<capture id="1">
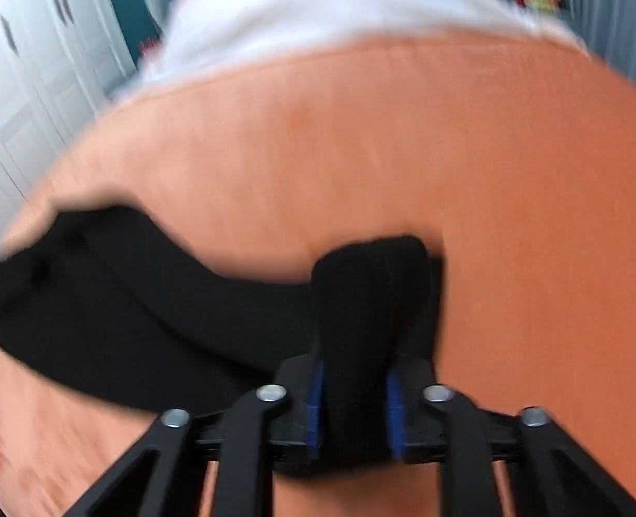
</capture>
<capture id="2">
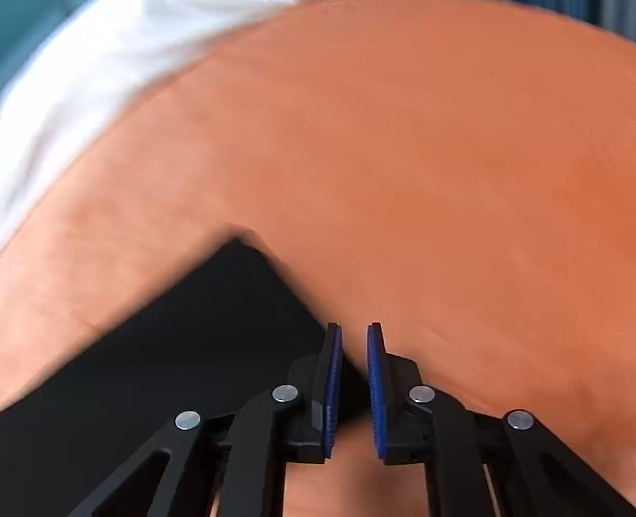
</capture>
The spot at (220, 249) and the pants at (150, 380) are 4 inches apart.
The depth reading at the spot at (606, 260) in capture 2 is 5 inches.
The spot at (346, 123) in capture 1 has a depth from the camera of 18 inches.
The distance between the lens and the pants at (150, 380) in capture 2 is 7 inches.
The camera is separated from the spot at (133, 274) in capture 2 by 10 inches.
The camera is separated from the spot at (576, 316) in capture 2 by 5 inches.
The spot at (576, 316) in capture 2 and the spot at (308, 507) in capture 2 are 6 inches apart.
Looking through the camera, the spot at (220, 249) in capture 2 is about 9 inches away.
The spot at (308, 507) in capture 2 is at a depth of 5 inches.
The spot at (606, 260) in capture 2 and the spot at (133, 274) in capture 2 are 14 inches apart.
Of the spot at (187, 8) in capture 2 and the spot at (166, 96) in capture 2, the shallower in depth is the spot at (166, 96) in capture 2.
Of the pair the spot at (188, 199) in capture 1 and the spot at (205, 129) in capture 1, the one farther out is the spot at (205, 129) in capture 1.
